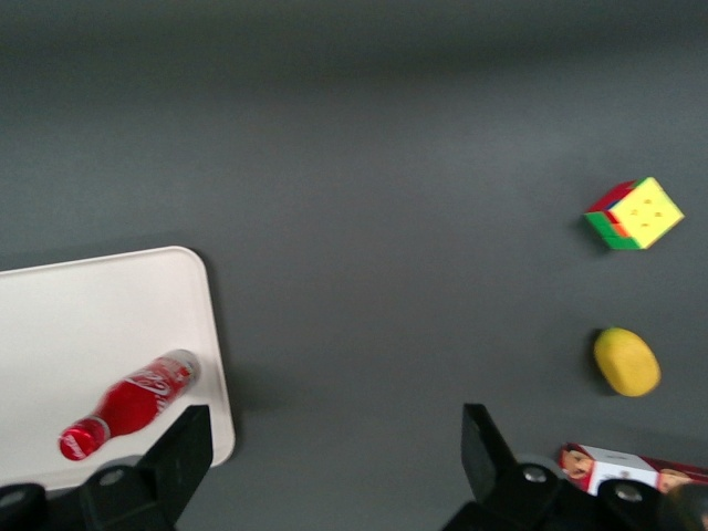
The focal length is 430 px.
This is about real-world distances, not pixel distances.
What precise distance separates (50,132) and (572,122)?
1.989 feet

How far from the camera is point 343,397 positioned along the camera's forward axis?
0.512 metres

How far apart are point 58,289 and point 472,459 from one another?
0.538 m

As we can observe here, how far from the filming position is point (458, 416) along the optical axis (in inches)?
20.28

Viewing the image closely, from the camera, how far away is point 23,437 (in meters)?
0.506

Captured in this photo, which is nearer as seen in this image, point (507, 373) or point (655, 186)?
point (655, 186)

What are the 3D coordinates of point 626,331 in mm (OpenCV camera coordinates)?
(308, 75, 486)

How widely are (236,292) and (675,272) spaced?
52.6cm

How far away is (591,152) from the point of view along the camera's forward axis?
1.633 ft

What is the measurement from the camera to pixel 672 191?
19.78 inches

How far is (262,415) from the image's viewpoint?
51.2 centimetres

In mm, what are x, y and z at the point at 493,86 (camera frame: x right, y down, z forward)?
(156, -208, 491)

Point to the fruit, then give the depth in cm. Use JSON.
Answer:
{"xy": [626, 362], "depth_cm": 46.9}

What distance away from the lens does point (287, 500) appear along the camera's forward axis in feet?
1.702

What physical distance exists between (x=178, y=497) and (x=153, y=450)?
1.6 cm

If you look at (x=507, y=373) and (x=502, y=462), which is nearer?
(x=502, y=462)

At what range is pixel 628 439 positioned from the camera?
521 millimetres
